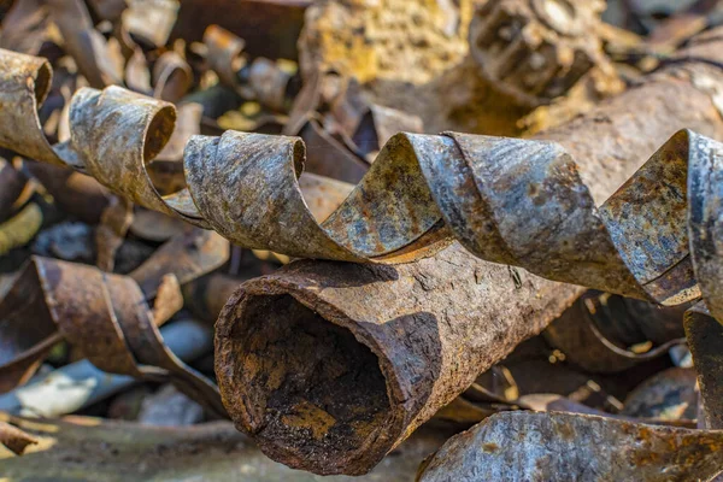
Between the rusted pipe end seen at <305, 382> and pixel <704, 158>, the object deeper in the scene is the rusted pipe end seen at <305, 382>.
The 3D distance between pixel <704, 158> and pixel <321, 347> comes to 122 mm.
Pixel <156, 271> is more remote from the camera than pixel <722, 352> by 147 mm.
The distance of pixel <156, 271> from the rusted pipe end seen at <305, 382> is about 154 mm.
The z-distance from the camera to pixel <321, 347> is 333 mm.
